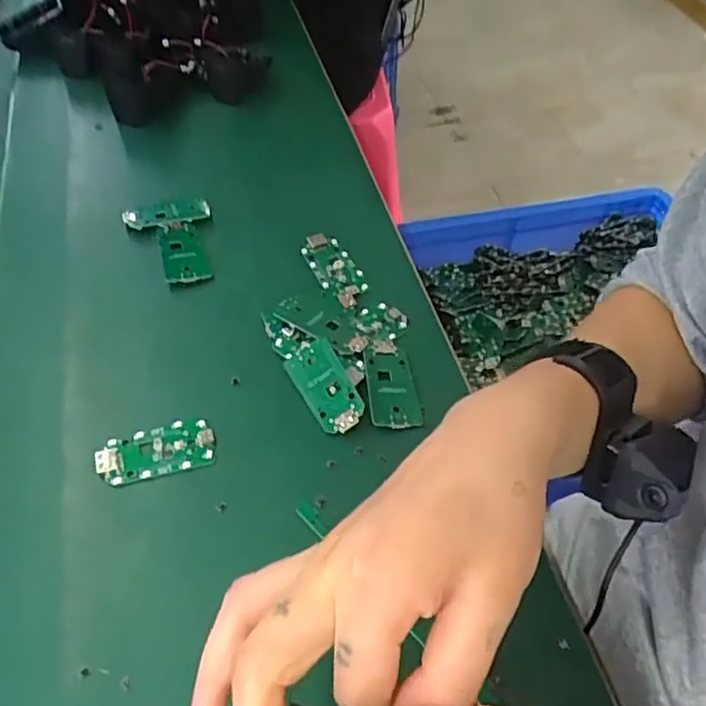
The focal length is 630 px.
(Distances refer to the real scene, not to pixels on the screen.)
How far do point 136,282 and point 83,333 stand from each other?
2.04 inches

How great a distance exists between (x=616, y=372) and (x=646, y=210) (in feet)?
2.419

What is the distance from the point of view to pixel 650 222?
932 millimetres

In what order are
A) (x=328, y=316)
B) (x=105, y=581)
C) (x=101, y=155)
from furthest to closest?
(x=101, y=155) > (x=328, y=316) > (x=105, y=581)

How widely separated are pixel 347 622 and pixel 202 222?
0.355 metres

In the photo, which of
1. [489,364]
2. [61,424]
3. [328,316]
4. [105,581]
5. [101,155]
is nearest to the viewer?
[105,581]

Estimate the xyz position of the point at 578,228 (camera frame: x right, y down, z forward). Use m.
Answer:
(0.334, -0.183, 0.932)

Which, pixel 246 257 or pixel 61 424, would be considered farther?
pixel 246 257

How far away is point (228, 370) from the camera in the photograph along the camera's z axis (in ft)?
1.325

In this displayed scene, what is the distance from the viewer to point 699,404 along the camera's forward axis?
353mm

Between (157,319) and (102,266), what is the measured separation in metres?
0.072

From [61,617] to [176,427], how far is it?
114mm

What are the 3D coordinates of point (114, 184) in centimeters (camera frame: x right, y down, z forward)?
(-19.8, -14.0, 52.4)

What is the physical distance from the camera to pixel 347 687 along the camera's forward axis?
0.203m

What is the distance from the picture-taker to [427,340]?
431 mm

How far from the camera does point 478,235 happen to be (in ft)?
2.987

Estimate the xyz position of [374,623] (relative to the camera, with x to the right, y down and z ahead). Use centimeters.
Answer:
(0.7, 8.5, 19.8)

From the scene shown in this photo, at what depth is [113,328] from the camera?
422mm

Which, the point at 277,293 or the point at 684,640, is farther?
the point at 277,293

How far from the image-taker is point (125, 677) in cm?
29.2

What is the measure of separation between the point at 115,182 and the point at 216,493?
0.307 m

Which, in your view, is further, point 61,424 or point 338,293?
point 338,293

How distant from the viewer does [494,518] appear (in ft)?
0.692
